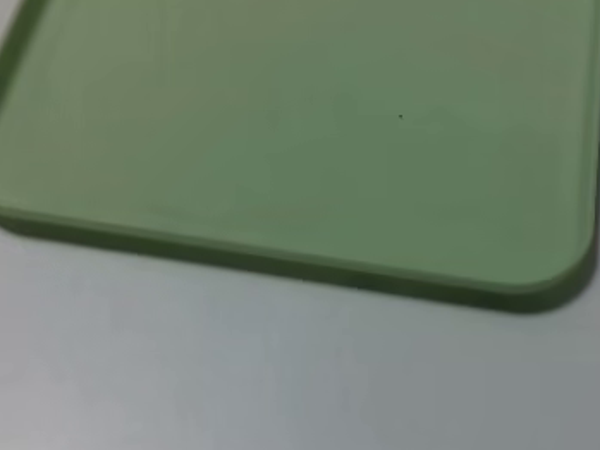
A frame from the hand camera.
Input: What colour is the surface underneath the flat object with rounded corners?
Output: The surface underneath is a light grey.
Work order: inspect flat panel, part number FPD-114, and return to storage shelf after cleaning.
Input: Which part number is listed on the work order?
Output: The part number listed is FPD-114.
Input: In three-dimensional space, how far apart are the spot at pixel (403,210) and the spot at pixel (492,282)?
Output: That's roughly 4.8 cm.
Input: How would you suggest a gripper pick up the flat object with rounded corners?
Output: Grip it by the edge
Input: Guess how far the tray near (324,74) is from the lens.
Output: About 45.8 cm.
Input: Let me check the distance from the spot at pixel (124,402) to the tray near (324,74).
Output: It comes to 16.9 cm.
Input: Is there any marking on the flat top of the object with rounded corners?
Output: A tiny dark speck
